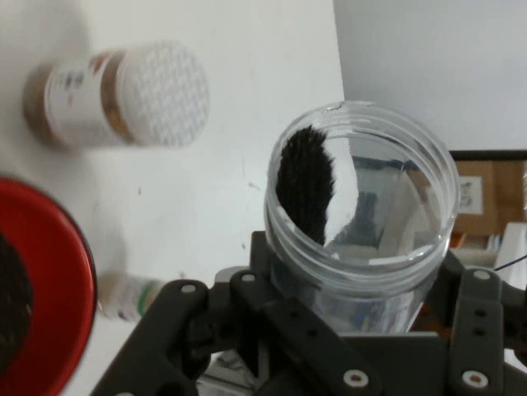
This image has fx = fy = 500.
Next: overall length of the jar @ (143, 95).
12.7 cm
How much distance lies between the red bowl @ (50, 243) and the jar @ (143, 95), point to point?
11.9 cm
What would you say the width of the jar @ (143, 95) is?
5.7 cm
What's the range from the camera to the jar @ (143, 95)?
28.6 cm
